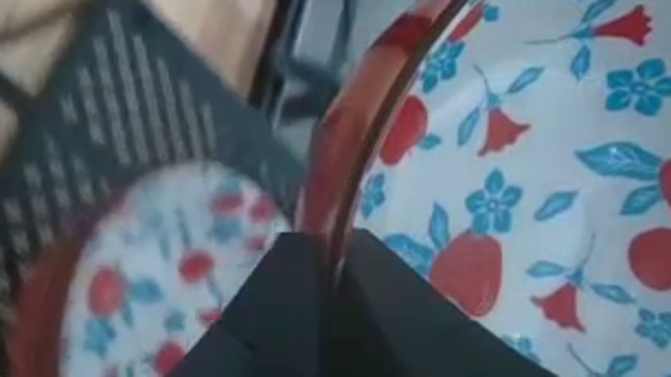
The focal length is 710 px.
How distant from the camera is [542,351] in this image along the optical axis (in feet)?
0.540

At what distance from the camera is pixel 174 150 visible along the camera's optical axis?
31.5 centimetres

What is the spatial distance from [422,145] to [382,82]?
0.146 ft

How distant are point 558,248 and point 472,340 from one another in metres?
0.101

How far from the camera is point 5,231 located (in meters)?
0.244

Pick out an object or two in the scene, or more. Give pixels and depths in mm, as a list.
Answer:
- mini bowl [630,117]: 165 mm

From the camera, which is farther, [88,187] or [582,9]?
[88,187]

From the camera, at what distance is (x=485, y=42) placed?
0.144 m

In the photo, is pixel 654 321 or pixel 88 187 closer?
pixel 654 321

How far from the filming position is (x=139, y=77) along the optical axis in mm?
301

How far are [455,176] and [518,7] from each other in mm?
36

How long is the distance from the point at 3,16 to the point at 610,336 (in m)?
0.366

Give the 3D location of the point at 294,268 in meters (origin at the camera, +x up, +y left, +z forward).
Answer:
(-0.010, 0.005, 0.090)

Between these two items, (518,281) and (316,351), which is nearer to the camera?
(316,351)

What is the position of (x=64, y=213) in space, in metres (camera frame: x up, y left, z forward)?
(-0.010, 0.104, 0.264)

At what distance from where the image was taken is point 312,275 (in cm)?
8.8

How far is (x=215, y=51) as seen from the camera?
0.544 metres

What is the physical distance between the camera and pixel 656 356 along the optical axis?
167mm
